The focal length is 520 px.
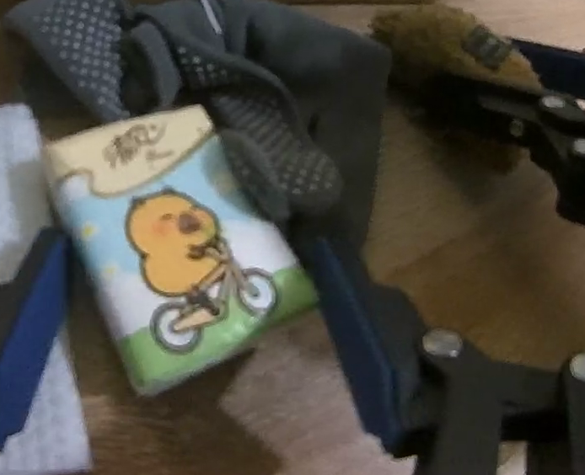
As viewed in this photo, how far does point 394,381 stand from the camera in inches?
3.21

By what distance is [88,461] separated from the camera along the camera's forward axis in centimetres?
10.8

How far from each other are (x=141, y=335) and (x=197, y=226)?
0.028 metres

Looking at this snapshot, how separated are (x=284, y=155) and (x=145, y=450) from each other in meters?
0.085

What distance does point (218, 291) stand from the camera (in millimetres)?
112

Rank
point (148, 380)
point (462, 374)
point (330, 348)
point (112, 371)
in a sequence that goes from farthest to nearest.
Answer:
point (330, 348) → point (112, 371) → point (148, 380) → point (462, 374)

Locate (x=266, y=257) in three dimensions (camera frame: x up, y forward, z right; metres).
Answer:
(-0.005, 0.119, -0.006)

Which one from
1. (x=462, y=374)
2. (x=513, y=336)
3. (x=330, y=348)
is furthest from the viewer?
(x=513, y=336)

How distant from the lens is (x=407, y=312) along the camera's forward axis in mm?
97

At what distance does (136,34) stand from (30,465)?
0.371ft

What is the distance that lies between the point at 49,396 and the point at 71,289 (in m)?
0.029

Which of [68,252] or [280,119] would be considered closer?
[68,252]

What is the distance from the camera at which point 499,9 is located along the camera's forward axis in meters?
0.244

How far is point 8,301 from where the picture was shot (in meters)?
0.085

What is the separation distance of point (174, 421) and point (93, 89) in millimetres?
89

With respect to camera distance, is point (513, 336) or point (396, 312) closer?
point (396, 312)

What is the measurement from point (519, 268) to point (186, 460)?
0.413 feet

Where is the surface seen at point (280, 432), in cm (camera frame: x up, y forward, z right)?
(-5.1, 12.9, -0.1)

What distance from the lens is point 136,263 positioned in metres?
0.109

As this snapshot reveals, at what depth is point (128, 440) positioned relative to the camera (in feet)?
0.379

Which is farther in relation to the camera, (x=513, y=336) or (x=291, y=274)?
(x=513, y=336)

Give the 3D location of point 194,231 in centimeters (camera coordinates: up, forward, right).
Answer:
(0.1, 11.6, -2.2)

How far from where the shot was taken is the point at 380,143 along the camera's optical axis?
0.163 meters
